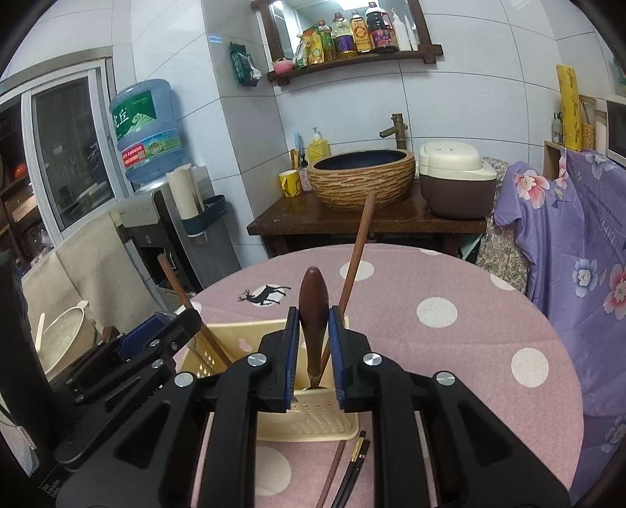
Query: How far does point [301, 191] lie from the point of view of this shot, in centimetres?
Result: 105.4 centimetres
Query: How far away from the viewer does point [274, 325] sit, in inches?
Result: 7.9 inches
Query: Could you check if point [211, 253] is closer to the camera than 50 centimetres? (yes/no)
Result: No
